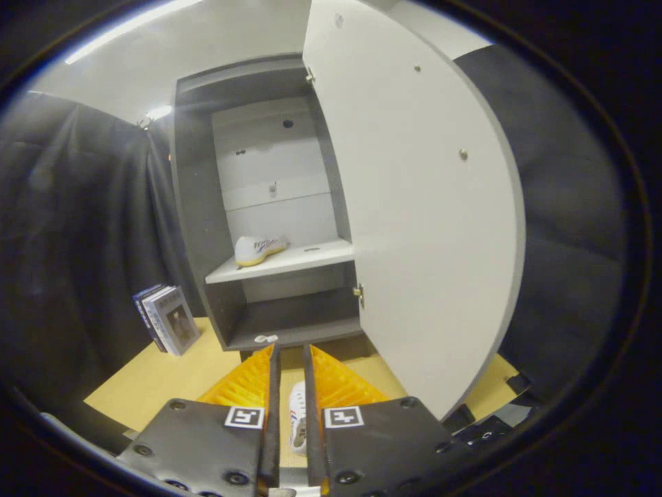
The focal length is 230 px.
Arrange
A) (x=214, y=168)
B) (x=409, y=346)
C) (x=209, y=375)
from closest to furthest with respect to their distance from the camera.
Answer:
(x=409, y=346) < (x=209, y=375) < (x=214, y=168)

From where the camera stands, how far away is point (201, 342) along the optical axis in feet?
2.218

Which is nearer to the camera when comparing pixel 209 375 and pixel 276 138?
pixel 209 375

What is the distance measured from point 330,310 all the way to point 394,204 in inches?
17.20

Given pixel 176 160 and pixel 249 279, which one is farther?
pixel 249 279

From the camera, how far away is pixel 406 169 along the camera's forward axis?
235 mm

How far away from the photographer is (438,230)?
212 mm

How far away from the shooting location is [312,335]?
19.62 inches

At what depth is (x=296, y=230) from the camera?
72.7 cm

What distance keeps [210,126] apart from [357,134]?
59.8 cm

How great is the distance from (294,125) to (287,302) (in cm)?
68.9

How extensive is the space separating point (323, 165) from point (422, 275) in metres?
0.588

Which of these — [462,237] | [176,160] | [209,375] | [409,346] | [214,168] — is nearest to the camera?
[462,237]

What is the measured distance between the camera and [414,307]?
11.11 inches

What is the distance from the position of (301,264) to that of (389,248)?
21.0cm

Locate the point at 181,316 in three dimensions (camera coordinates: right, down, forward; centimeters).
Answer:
(-52.8, 27.9, 64.3)

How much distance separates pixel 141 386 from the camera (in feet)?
1.227

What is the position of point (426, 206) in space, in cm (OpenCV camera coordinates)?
(10.2, -5.1, 22.1)

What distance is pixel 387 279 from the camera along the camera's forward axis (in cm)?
35.0

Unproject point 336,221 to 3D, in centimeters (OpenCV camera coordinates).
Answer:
(1.8, -10.2, 73.2)

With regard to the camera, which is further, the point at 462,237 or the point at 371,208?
the point at 371,208

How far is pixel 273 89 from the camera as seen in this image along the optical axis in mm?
522

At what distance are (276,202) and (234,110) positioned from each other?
444 millimetres
